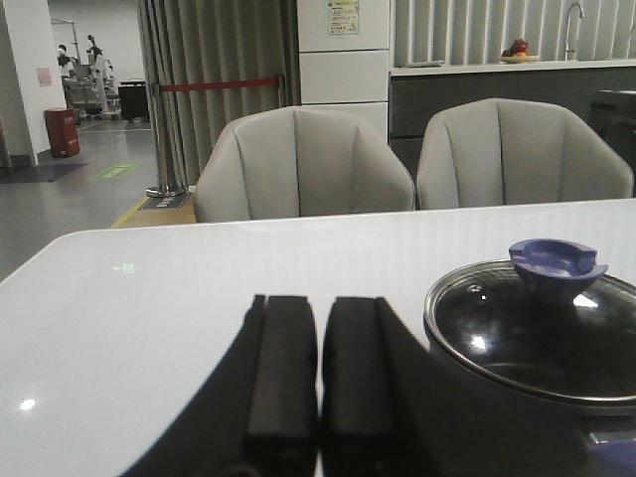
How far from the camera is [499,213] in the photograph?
2.927 ft

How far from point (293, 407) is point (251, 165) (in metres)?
1.027

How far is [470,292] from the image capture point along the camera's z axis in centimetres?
40.3

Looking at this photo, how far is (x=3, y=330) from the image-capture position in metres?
0.559

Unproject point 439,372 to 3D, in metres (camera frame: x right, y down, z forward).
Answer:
(0.019, 0.024, 0.076)

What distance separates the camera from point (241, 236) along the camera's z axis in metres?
0.833

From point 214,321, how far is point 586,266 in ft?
1.264

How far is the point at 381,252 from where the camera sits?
2.431 ft

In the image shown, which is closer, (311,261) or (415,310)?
(415,310)

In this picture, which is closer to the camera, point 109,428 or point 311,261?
point 109,428

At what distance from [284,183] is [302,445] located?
1.054 metres

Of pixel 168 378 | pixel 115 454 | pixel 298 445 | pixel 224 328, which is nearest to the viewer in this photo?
pixel 298 445

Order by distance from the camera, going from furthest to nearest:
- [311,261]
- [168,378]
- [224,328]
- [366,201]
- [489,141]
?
[489,141] > [366,201] > [311,261] > [224,328] > [168,378]

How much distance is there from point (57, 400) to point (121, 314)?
0.158m

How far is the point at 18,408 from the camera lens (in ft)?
1.396

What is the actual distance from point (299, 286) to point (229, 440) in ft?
1.905

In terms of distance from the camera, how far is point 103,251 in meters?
0.784

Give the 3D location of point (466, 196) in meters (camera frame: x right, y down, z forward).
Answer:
(0.349, -0.052, 1.157)

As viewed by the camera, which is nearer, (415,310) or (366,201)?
(415,310)

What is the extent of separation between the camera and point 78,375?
0.471m

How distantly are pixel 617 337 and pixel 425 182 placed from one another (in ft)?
2.513

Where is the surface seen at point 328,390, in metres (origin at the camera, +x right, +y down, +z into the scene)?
(0.002, 0.029, 0.082)

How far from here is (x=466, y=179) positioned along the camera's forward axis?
1.157 meters
